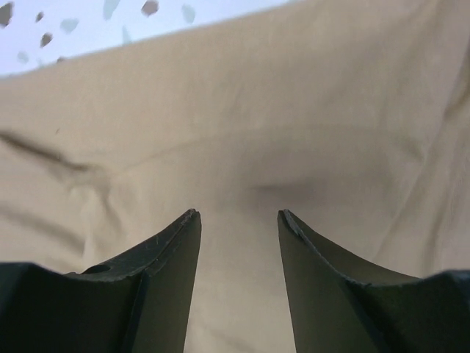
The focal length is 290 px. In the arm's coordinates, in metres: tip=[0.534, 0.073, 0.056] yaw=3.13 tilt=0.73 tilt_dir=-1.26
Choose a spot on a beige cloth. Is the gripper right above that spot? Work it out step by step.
Beige cloth: at (324, 109)
Spot straight below the gripper: (252, 200)
Offset right in the image ≈ 0.039 m
Offset up in the image ≈ 0.053 m
Image right, in the arm's axes = (cos(yaw), sin(yaw)) = (cos(3.13), sin(3.13)) = (-1.000, 0.012)
Image up, in the arm's axes = (-sin(yaw), cos(yaw)) = (-0.012, -1.000)
Move = offset right × image right + offset up × image up = 0.039 × (-1.000, 0.012) + 0.053 × (-0.012, -1.000) = (-0.040, -0.053) m
Target = tip + move = (0.534, 0.073) + (-0.040, -0.053) = (0.494, 0.020) m
Distance to move = √((-0.040)² + (-0.053)²) = 0.066 m
Lined up (within 0.02 m)? 0.066 ≥ 0.02, so no
